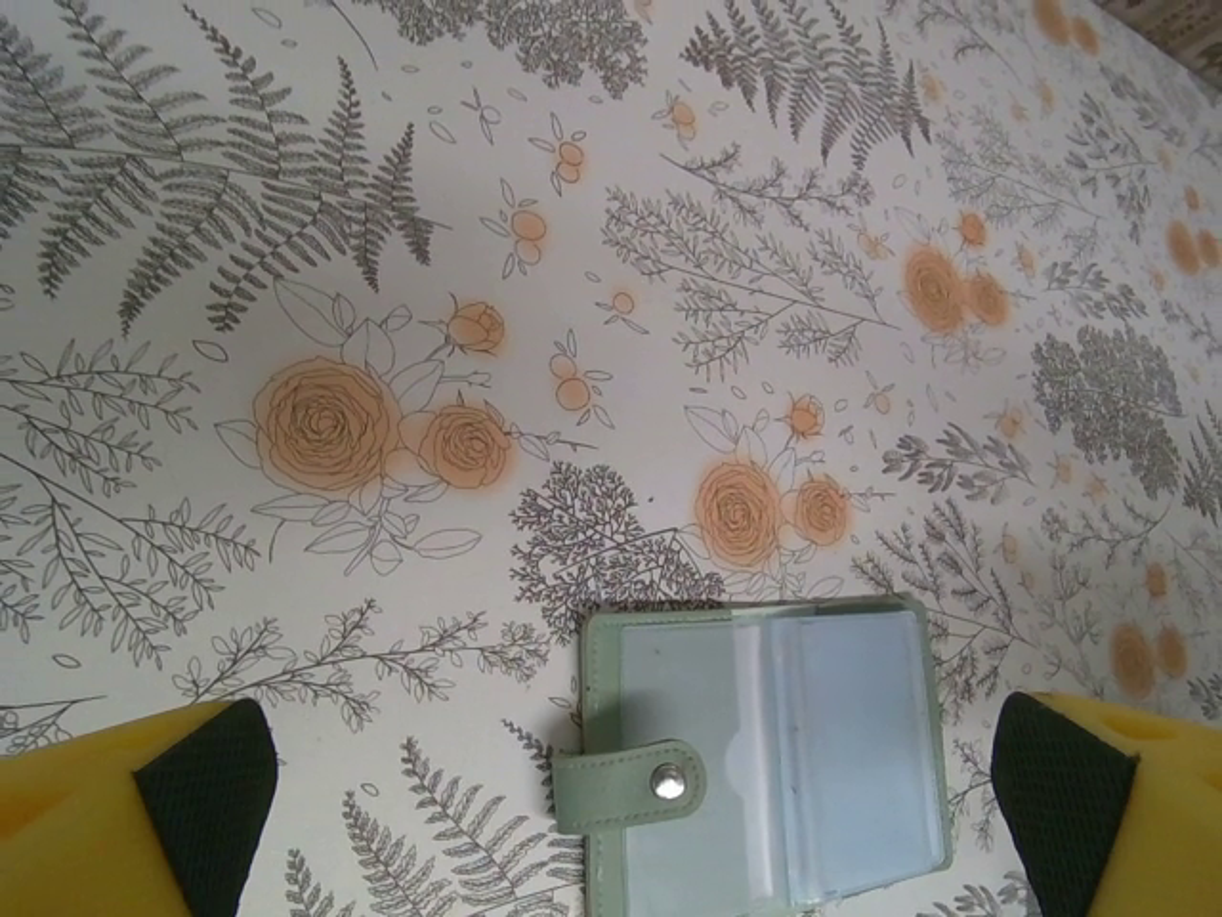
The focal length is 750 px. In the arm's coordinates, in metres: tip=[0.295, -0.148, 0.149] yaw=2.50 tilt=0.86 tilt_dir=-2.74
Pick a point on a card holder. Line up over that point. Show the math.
Card holder: at (757, 774)
Spot straight below the gripper: (388, 693)
Gap right in the picture ≈ 0.124 m
Gap up in the picture ≈ -0.030 m
Picture right, in the arm's axes = (cos(yaw), sin(yaw)) = (cos(2.50), sin(2.50)) = (-0.801, 0.598)
Picture up, in the arm's axes = (-sin(yaw), cos(yaw)) = (-0.598, -0.801)
Move = gap right × picture right + gap up × picture up = 0.124 × (-0.801, 0.598) + (-0.030) × (-0.598, -0.801) = (-0.081, 0.098) m
New position = tip + move = (0.295, -0.148) + (-0.081, 0.098) = (0.214, -0.050) m
Distance to move = √((-0.081)² + 0.098²) = 0.127 m
Lined up before the move (within 0.02 m)? 0.127 ≥ 0.02, so no
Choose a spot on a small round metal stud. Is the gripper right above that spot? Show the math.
Small round metal stud: at (669, 782)
Spot straight below the gripper: (388, 693)
Gap right in the picture ≈ 0.077 m
Gap up in the picture ≈ -0.026 m
Picture right, in the arm's axes = (cos(yaw), sin(yaw)) = (cos(2.50), sin(2.50)) = (-0.801, 0.598)
Picture up, in the arm's axes = (-sin(yaw), cos(yaw)) = (-0.598, -0.801)
Move = gap right × picture right + gap up × picture up = 0.077 × (-0.801, 0.598) + (-0.026) × (-0.598, -0.801) = (-0.046, 0.067) m
New position = tip + move = (0.295, -0.148) + (-0.046, 0.067) = (0.249, -0.081) m
Distance to move = √((-0.046)² + 0.067²) = 0.081 m
Lined up (within 0.02 m)? 0.081 ≥ 0.02, so no
